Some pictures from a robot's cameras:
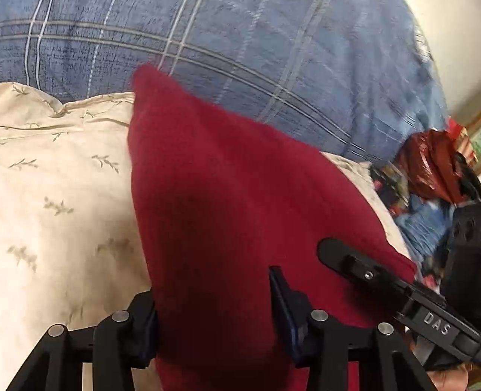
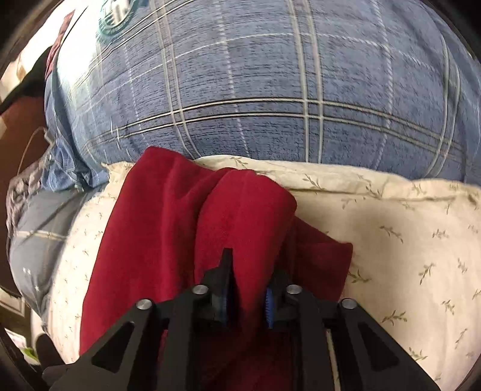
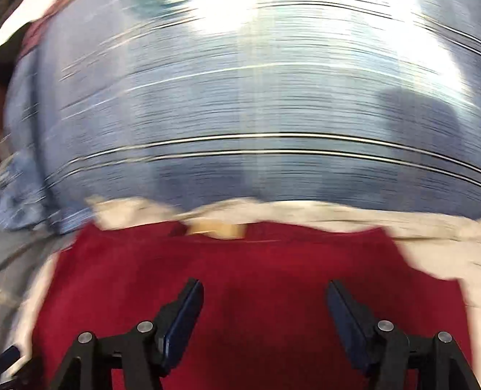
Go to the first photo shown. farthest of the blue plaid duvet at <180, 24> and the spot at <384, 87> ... The spot at <384, 87>.
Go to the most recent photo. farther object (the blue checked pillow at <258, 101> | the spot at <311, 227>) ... The spot at <311, 227>.
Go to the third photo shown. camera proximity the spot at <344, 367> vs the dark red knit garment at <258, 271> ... The spot at <344, 367>.
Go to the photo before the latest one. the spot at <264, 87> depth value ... 14 centimetres.
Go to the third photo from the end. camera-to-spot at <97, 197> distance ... 14 centimetres.
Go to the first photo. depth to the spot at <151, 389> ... 9 centimetres.
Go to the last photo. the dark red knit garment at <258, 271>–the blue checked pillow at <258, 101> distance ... 13 centimetres.
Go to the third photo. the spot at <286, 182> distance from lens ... 18 centimetres.
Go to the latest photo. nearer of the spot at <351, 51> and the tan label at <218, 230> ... The spot at <351, 51>.
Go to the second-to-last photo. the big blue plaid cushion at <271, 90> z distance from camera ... 14 centimetres.
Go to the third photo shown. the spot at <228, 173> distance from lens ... 18 centimetres.
